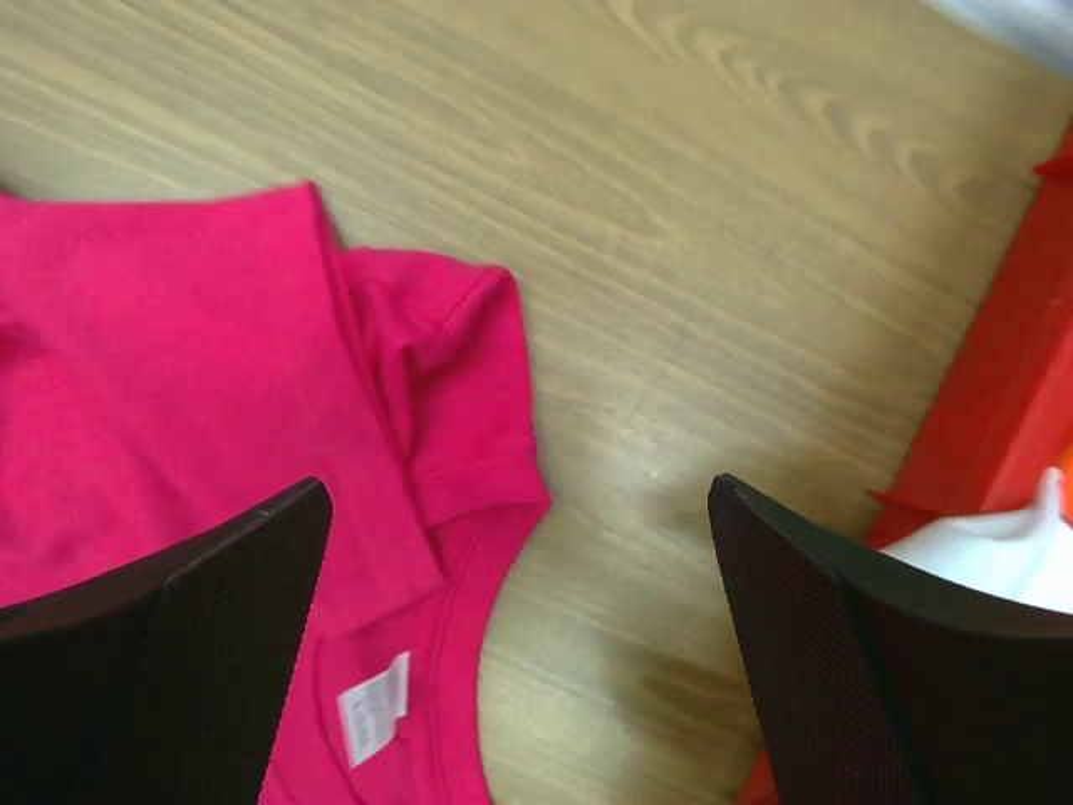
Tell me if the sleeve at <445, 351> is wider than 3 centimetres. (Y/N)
Y

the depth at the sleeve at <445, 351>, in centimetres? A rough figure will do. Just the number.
24

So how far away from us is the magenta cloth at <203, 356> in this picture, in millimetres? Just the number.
245

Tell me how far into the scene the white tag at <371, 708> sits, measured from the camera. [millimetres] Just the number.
235

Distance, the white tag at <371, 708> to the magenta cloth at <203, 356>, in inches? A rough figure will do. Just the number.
6

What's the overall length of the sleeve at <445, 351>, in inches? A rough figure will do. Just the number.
4

